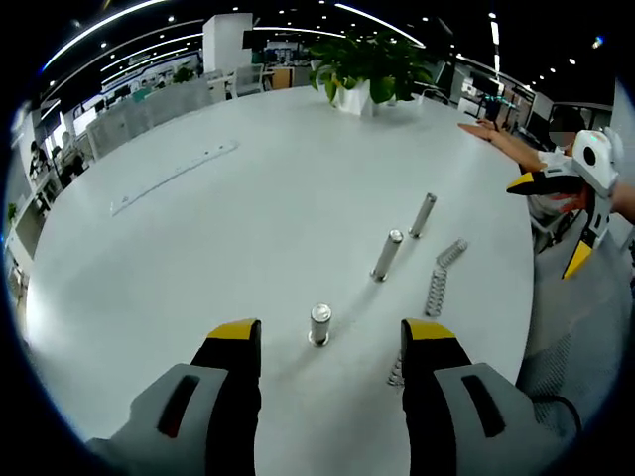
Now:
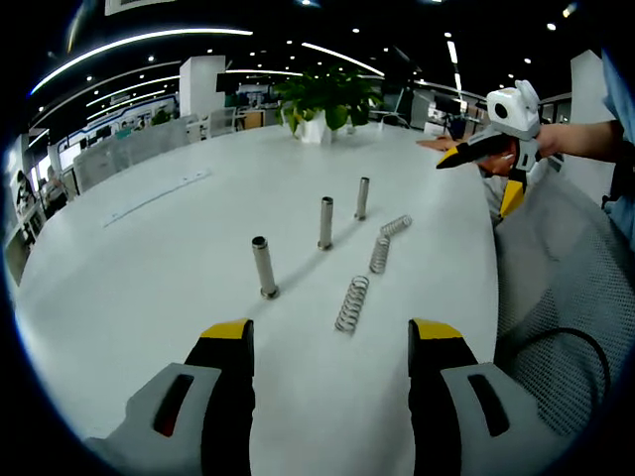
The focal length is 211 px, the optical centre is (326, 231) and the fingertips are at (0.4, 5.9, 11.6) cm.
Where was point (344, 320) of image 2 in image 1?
[395, 375]
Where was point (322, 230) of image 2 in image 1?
[381, 263]
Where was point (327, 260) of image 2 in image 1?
[380, 295]
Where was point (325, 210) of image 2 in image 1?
[389, 246]
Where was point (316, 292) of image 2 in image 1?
[368, 339]
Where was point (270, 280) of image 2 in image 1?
[320, 326]
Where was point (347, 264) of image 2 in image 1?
[401, 301]
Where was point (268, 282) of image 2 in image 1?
[318, 328]
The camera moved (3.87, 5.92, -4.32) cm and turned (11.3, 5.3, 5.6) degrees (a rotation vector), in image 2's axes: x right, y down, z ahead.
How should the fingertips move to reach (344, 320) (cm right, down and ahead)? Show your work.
Same point in image 1: (395, 375)
Lens distortion: too large to triangulate
Depth by eye ≈ 15.5 cm
Right of the camera ≈ 1.4 cm
Down from the camera ≈ 7.0 cm
Offset = (right, down, depth) - fingertips = (1.4, 7.0, 15.5) - (0.4, 5.9, 11.6) = (1.0, 1.1, 3.9) cm
Between the fingers? no
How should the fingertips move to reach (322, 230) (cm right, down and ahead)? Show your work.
Same point in image 1: (381, 263)
Lens distortion: small
Without the rotation = (381, 263) rotated by (-11.3, -5.3, -5.6) degrees = (368, 301)
Disparity in y = 301 - 230 = 71 px
Pixels from centre = 301 - 231 = 70 px
Depth = (focal length × move down - pixels from centre × move ahead) / disparity = (211 × 5.92 - 70 × (-4.32)) / 71 = (1249.12 - (-302.4)) / 71 = 1551.52 / 71 = 21.9 cm
Right of the camera = (x - centre x) × depth / focal length = (322 - 326) × 21.9 / 211 = -0.4 cm
Down from the camera = (y - centre y) × depth / focal length = (230 - 231) × 21.9 / 211 = -0.1 cm
Offset = (right, down, depth) - fingertips = (-0.4, -0.1, 21.9) - (0.4, 5.9, 11.6) = (-0.8, -6.0, 10.3) cm
Between the fingers? no
